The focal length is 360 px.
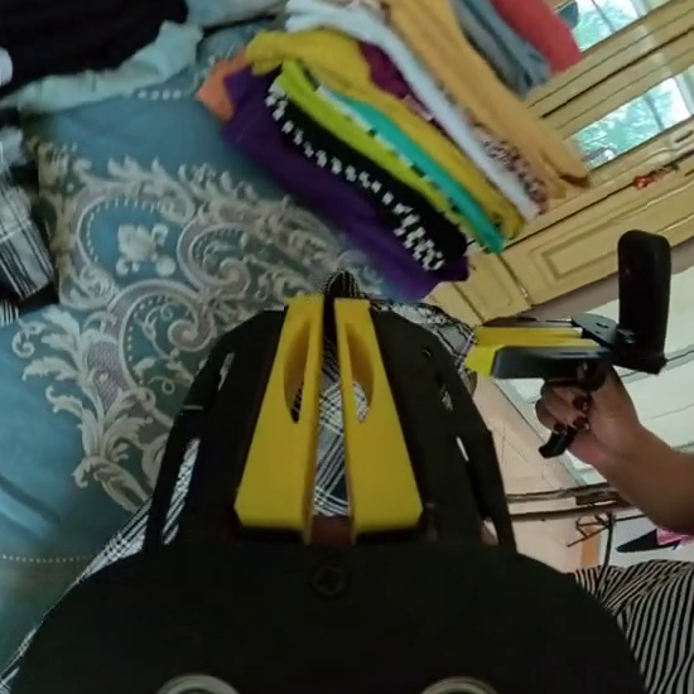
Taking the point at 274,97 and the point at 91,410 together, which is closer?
the point at 91,410

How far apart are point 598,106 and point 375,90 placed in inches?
54.08

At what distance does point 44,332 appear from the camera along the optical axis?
266 millimetres

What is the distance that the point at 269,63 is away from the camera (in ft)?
1.341

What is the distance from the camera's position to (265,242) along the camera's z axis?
19.03 inches

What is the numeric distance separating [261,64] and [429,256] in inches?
16.32

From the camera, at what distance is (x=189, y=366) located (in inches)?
14.39

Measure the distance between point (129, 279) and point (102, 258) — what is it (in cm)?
3.9

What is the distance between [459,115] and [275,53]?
280mm

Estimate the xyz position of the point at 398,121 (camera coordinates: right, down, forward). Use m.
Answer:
(0.077, -0.319, 0.443)

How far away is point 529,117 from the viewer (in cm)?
41.6

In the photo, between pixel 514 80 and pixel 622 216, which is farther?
pixel 622 216

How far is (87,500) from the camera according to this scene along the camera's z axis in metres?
0.259

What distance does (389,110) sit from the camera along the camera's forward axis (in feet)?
1.421

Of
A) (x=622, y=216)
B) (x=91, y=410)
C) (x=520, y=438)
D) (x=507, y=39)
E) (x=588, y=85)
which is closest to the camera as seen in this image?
(x=91, y=410)

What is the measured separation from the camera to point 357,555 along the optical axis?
0.055m

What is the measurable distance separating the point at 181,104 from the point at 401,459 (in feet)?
1.979

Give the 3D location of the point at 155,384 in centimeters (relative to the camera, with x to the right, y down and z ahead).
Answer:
(-19.7, 4.1, 33.5)

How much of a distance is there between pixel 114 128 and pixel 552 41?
1.019 m

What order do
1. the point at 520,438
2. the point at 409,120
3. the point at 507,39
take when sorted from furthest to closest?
1. the point at 520,438
2. the point at 507,39
3. the point at 409,120

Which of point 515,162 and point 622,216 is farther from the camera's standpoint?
point 622,216

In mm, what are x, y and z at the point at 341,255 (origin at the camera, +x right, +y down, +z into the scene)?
(-9, -153, 585)

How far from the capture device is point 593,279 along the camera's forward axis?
177.3 cm
